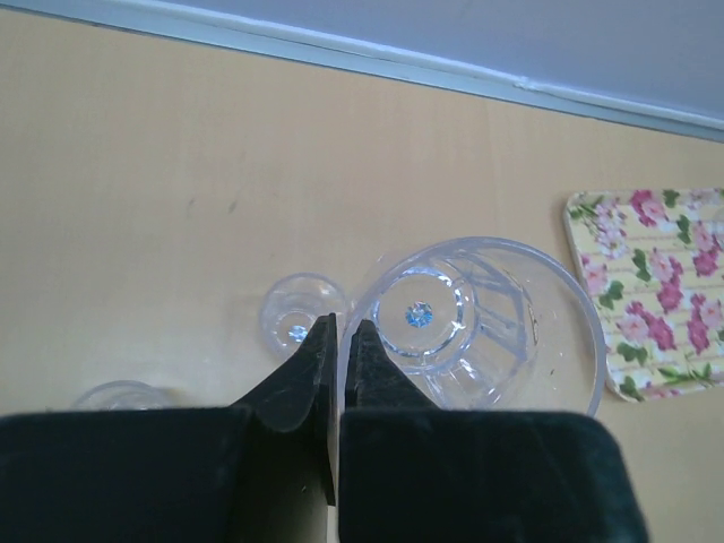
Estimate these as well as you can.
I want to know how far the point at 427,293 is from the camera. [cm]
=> Looks like 18.8 cm.
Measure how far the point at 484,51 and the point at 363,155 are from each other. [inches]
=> Somewhere around 7.4 in.
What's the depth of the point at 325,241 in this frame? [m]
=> Depth: 0.388 m.
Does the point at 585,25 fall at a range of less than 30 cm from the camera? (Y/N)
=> N
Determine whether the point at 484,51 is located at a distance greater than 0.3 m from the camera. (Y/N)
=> Y
